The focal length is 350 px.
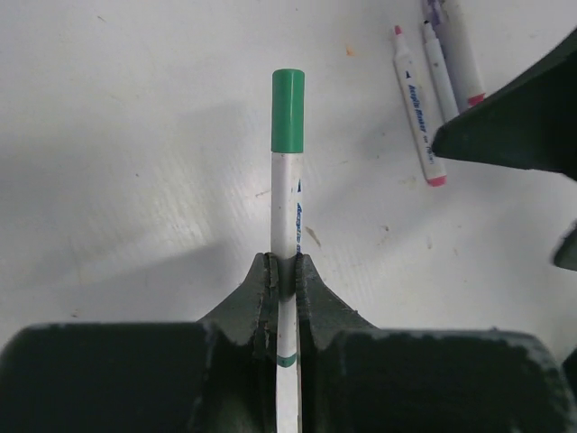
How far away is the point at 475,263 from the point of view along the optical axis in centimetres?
27.9

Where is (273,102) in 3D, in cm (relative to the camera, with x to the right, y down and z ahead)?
(-0.6, -4.4, 13.1)

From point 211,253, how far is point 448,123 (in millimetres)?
133

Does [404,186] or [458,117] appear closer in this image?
[458,117]

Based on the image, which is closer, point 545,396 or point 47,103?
point 545,396

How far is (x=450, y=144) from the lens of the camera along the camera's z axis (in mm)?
173

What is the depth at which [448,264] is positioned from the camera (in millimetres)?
264

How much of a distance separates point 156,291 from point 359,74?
17.6 cm

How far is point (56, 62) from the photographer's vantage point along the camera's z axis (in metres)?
0.150

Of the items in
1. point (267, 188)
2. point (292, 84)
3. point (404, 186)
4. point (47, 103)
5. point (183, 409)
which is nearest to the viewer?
point (183, 409)

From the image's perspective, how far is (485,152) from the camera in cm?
17.6

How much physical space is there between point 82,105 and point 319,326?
14.5 cm

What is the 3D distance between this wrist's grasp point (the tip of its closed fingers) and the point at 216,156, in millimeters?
71

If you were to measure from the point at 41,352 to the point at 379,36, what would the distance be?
254 mm

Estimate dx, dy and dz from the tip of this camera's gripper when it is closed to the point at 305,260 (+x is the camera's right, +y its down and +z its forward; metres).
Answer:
(0.006, -0.003, -0.016)

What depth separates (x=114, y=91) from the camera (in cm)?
16.0

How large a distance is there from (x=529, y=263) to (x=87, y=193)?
34.7 cm

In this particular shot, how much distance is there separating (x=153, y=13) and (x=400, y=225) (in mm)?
189

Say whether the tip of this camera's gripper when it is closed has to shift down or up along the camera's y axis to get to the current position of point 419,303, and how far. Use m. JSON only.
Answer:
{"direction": "down", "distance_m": 0.041}

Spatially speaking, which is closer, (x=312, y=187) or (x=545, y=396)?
(x=545, y=396)

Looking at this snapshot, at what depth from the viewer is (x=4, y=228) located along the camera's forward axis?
0.142m

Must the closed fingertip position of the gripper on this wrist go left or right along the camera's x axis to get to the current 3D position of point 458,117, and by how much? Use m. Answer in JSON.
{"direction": "right", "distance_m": 0.081}

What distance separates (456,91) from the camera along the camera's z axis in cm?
26.0

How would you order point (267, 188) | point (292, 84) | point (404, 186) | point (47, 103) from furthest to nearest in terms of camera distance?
point (404, 186), point (267, 188), point (47, 103), point (292, 84)

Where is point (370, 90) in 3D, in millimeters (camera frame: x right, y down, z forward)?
(53, -84, 229)

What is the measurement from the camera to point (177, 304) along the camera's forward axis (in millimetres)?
173

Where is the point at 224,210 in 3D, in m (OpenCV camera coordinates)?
(-0.033, -0.005, 0.184)
